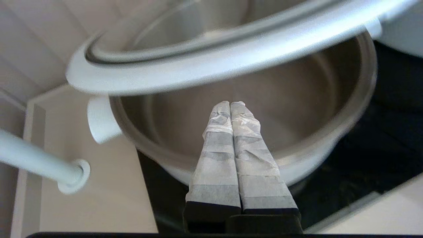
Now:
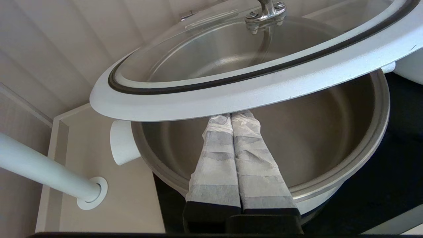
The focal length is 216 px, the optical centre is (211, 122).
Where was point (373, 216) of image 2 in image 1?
[356, 184]
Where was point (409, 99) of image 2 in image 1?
[391, 72]
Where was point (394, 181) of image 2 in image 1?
[375, 151]
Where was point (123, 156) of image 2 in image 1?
[104, 134]
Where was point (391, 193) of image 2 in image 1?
[372, 162]
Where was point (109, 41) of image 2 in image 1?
[84, 16]
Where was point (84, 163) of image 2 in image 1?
[64, 147]
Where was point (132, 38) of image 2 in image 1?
[109, 12]
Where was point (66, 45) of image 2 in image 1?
[35, 19]
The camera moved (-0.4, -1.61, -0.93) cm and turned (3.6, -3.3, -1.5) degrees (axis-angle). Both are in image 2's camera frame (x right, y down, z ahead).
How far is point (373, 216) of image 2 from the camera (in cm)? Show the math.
Same point in image 1: (356, 184)
Lens distortion: small
Without the rotation = (356, 184) rotated by (-3.6, 3.3, 1.5) degrees = (376, 206)
Parallax in y = 206 - 216 = -10 px
Pixels from centre = 206 - 122 = 84 px
Depth = (focal length * move down - pixels from centre * move ahead) / parallax = (216 * (-1.61) - 84 * (-0.93)) / (-10) = (-347.76 - (-78.12)) / (-10) = -269.64 / (-10) = 27.0 cm
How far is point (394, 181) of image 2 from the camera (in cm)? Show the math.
Same point in image 1: (375, 151)
Lens distortion: small
Without the rotation = (375, 151) rotated by (-3.6, 3.3, 1.5) degrees = (397, 171)
Parallax in y = 171 - 181 = -10 px
Pixels from centre = 171 - 122 = 49 px
Depth = (focal length * move down - pixels from centre * move ahead) / parallax = (216 * (-1.61) - 49 * (-0.93)) / (-10) = (-347.76 - (-45.57)) / (-10) = -302.19 / (-10) = 30.2 cm
